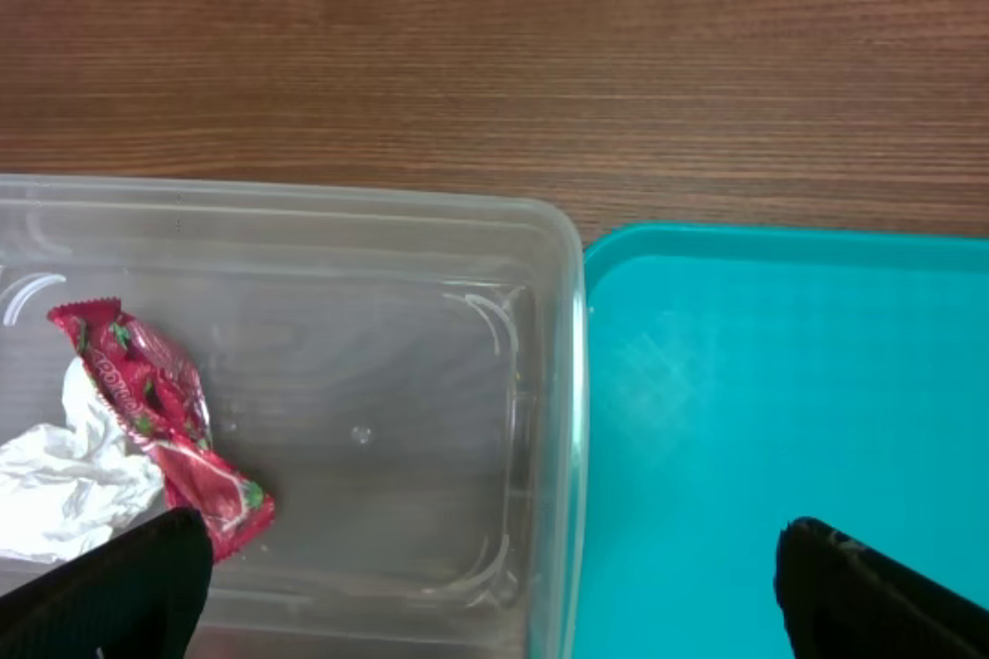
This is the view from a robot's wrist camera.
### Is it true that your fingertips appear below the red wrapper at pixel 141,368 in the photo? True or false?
True.

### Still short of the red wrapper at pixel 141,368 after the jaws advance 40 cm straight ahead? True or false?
False.

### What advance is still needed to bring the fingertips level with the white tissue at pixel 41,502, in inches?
4.8 in.

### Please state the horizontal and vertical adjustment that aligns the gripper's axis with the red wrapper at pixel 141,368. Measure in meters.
Left 0.162 m, down 0.062 m.

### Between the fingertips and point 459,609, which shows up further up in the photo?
The fingertips.

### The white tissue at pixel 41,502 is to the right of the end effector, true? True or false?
False.

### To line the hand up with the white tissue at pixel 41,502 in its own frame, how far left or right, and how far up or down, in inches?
Left 7.6 in, down 4.0 in.

